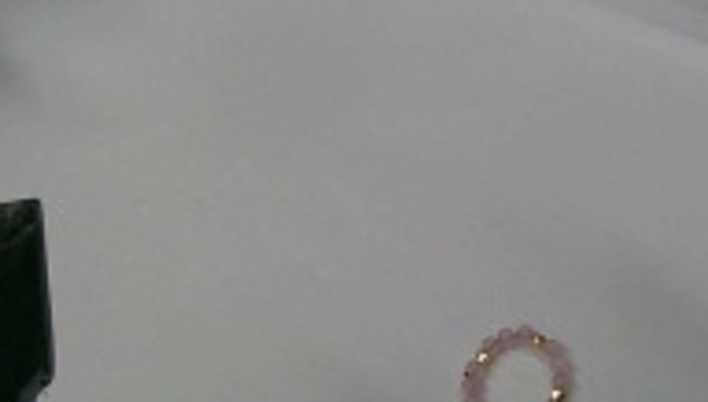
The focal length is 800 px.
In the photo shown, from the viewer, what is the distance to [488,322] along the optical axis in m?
0.21

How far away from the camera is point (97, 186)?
0.28 meters

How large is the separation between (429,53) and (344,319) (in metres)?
0.10

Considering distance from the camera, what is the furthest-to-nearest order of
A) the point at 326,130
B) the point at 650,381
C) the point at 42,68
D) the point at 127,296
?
1. the point at 42,68
2. the point at 326,130
3. the point at 127,296
4. the point at 650,381

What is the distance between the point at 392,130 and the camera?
0.26m

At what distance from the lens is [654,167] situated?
0.22 metres

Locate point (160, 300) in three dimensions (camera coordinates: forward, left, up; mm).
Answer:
(238, 57, -29)

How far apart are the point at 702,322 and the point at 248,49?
0.614ft

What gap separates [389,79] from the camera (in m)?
0.27

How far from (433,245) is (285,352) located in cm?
5.0

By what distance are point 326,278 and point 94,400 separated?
0.07 meters

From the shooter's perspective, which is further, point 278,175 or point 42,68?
point 42,68

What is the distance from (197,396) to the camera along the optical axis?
21.5 cm

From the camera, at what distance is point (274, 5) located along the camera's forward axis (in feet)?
1.03

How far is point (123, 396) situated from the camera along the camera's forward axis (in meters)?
0.22

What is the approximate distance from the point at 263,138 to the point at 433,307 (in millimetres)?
91

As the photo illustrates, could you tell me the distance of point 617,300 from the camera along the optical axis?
199 millimetres

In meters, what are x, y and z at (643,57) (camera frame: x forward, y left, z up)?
(0.246, -0.089, 0.045)

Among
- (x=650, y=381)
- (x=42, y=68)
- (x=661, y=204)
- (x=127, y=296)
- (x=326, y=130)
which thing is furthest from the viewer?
(x=42, y=68)

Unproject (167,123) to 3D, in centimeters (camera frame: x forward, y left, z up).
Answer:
(28.8, 6.7, 2.8)

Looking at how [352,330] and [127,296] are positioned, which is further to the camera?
[127,296]

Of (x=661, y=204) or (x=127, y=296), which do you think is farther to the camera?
(x=127, y=296)

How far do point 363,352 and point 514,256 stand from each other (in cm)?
4.7
